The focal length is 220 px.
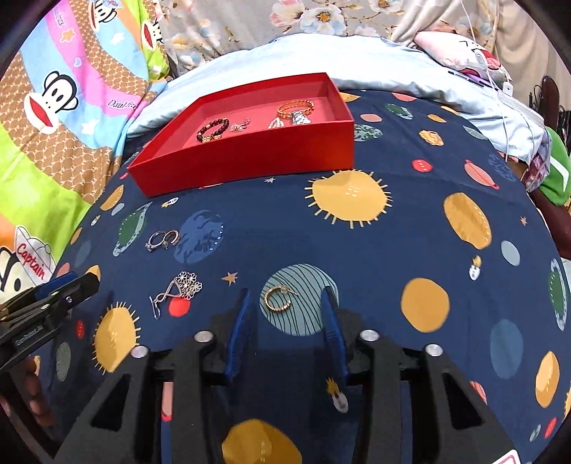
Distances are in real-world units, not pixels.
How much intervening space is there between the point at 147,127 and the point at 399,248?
55.3 cm

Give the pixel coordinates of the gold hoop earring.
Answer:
[278,298]

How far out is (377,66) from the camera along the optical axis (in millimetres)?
383

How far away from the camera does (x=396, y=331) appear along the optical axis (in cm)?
10.9

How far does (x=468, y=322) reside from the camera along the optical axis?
0.320ft

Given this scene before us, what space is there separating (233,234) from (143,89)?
748 mm

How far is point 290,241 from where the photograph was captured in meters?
0.159

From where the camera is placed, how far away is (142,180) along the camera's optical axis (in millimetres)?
207

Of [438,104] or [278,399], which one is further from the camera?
[438,104]

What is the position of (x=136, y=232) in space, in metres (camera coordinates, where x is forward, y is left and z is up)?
(0.200, 0.162, 0.008)

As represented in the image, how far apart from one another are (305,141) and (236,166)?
6.8 centimetres

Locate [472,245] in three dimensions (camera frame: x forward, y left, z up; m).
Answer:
(0.126, -0.144, -0.004)

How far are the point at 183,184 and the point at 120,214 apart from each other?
0.114m

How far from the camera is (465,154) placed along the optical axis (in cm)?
19.1

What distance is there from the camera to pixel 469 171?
17.2 cm

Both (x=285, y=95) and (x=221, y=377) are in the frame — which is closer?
(x=221, y=377)

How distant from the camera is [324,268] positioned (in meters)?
0.142

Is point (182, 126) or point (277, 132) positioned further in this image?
point (182, 126)
